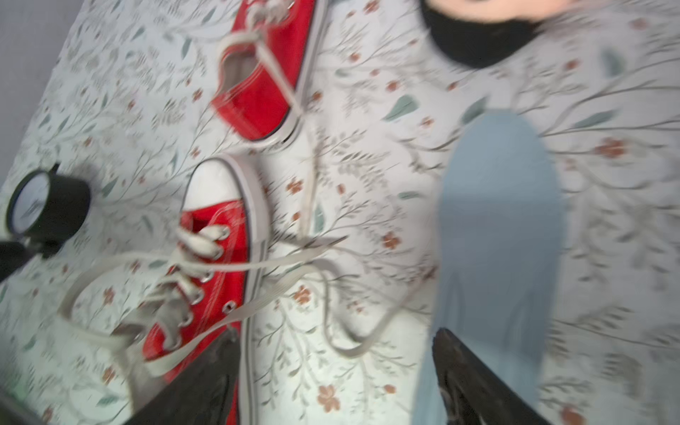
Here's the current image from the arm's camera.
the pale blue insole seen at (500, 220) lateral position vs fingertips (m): right 0.12
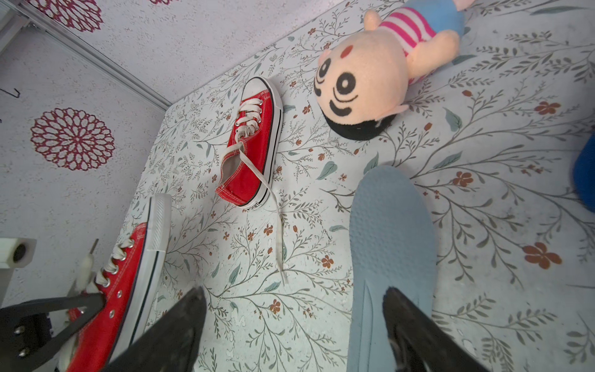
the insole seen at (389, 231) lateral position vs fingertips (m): right 0.10
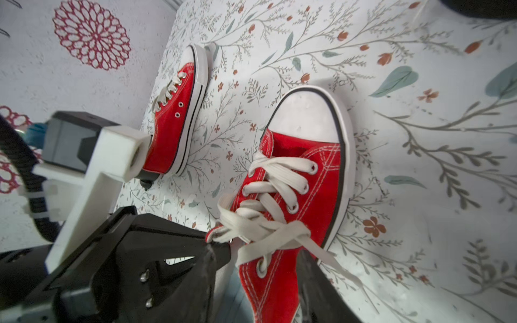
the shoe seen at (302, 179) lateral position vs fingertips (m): right 0.03
